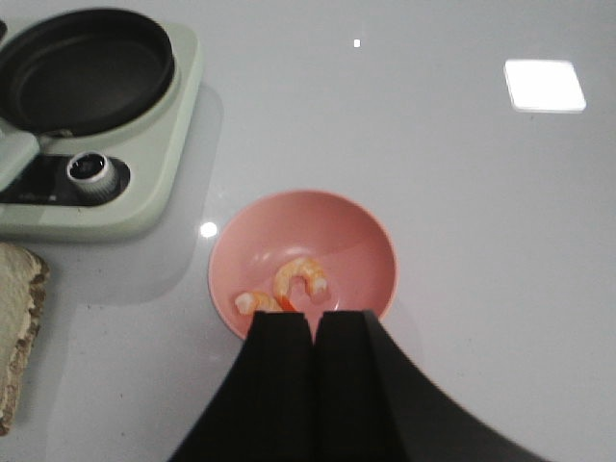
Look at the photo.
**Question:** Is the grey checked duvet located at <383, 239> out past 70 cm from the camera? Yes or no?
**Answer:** no grey checked duvet in view

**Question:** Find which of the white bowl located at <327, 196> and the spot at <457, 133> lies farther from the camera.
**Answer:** not in this picture

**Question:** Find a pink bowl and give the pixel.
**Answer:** <362, 241>

